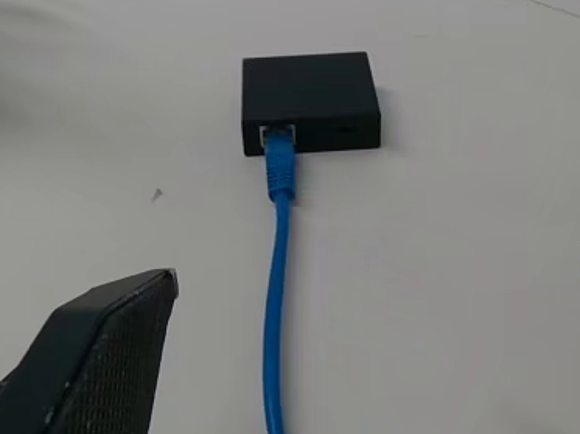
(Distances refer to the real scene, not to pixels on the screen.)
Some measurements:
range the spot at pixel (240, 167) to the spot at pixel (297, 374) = 10 centimetres
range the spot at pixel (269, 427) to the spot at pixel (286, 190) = 9 centimetres
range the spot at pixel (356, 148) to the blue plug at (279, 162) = 4 centimetres
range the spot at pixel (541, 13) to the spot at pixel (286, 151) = 18 centimetres
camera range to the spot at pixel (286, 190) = 23 centimetres
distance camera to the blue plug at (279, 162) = 23 centimetres
